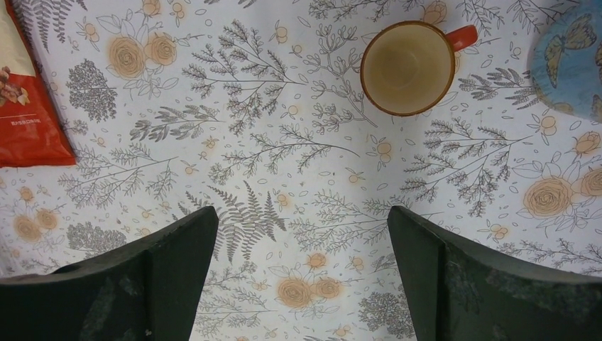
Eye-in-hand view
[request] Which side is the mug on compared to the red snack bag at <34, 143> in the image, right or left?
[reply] right
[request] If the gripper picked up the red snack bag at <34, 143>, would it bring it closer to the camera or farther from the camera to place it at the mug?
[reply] closer
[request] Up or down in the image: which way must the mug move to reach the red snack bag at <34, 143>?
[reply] down
